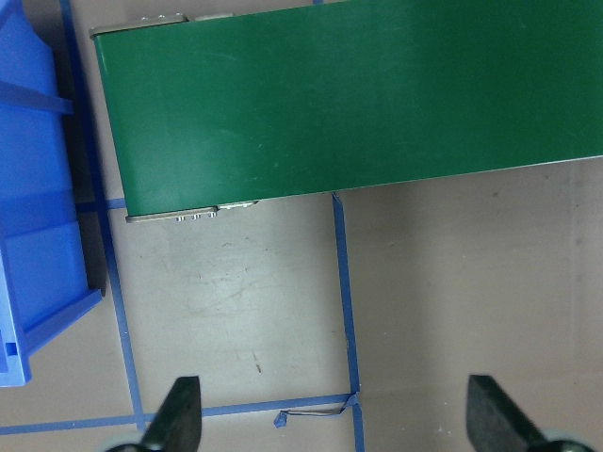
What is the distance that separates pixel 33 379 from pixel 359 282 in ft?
1.213

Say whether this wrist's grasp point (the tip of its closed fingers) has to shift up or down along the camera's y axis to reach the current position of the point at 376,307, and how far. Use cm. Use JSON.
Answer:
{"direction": "down", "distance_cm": 2.7}

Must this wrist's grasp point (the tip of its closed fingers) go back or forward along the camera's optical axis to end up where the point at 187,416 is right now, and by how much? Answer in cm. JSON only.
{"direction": "back", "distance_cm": 3.2}

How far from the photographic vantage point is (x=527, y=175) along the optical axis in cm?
44.2

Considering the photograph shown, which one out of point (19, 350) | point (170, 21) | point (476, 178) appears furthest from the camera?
point (476, 178)

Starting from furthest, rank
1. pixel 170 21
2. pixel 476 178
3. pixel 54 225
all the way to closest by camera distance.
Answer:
1. pixel 476 178
2. pixel 54 225
3. pixel 170 21

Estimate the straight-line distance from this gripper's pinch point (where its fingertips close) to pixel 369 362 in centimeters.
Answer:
33.1

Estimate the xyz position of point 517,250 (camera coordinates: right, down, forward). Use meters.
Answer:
(0.223, 0.024, 0.455)

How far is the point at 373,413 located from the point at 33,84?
0.467 meters

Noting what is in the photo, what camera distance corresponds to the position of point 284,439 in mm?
488

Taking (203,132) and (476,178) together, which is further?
(476,178)

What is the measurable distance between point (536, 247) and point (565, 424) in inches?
8.22

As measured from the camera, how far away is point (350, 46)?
0.357 metres

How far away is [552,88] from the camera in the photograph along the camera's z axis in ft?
1.193

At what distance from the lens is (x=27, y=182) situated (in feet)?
1.192

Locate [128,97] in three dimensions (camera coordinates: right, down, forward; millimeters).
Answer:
(-145, -108, 362)

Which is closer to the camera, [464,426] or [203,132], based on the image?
[203,132]

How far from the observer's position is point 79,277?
436mm

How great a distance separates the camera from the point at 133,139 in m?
0.367

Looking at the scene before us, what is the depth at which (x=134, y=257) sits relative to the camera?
1.490 ft

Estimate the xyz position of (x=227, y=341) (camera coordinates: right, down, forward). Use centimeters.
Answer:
(-8.2, 12.2, 47.0)

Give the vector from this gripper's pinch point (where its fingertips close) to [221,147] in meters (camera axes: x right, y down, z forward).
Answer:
(-0.082, -0.125, 0.208)

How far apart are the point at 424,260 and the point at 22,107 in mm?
394

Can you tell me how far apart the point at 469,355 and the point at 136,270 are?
0.367 m

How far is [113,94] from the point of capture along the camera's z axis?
36.2 centimetres

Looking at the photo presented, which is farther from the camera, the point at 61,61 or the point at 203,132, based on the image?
the point at 61,61

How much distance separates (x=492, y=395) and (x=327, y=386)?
1.218 ft
